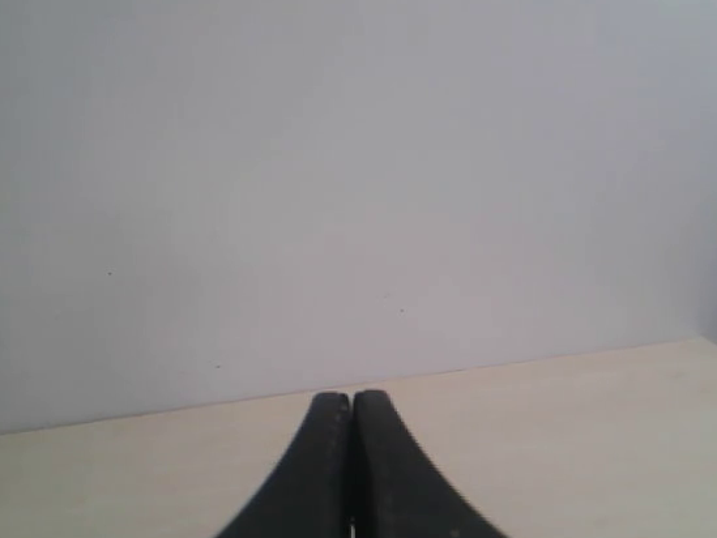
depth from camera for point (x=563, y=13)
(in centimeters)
65.9 centimeters

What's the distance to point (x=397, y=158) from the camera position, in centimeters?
65.7 centimeters

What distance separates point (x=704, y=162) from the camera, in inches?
28.3 inches

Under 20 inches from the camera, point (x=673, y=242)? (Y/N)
N

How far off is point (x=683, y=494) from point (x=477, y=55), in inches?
17.0 inches

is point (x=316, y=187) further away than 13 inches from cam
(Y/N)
Y

